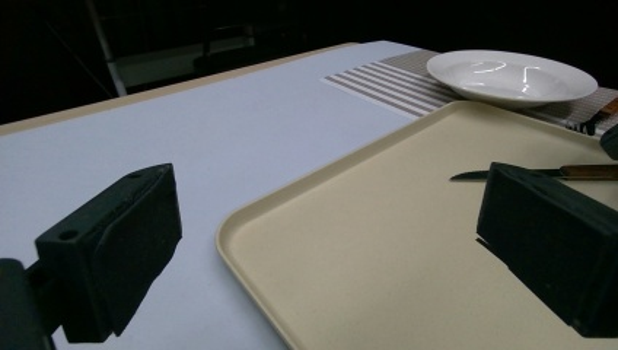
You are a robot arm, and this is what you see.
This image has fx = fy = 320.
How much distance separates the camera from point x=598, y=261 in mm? ~60 millimetres.
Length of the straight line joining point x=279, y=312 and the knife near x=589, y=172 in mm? ~313 millimetres.
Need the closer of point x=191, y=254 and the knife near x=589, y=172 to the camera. Point x=191, y=254.
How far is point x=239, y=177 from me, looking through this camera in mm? ~316 millimetres.
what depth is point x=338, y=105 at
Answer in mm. ~447 millimetres.
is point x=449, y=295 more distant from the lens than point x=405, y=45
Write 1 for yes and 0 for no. 0
